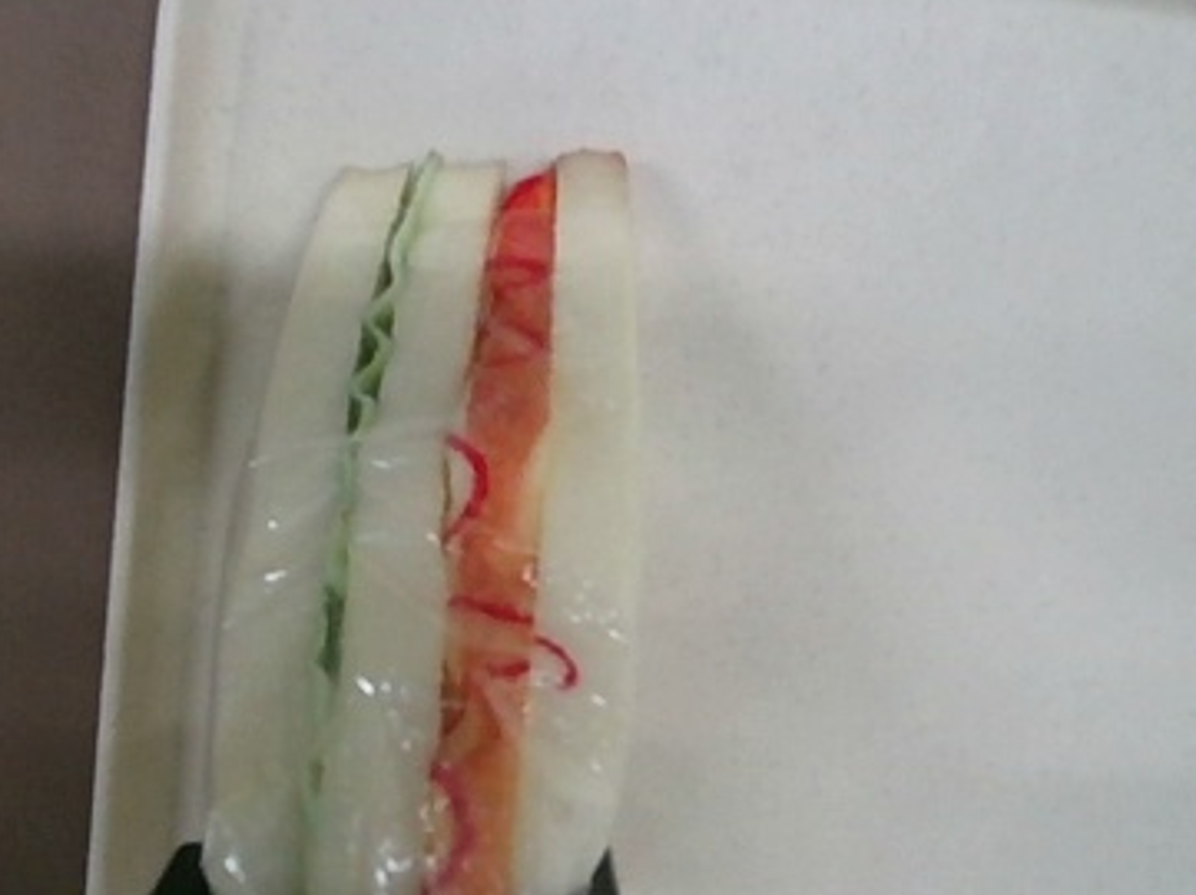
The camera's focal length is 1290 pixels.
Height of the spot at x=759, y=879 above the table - 0 millimeters
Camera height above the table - 217 millimeters
